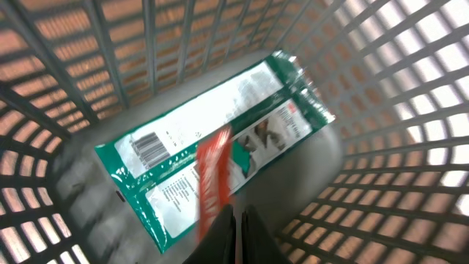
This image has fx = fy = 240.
(1) Give your best guess for how wide the barcode at (152,152) is. Give it in centimeters. Leave out the unit.
Solution: 3.1
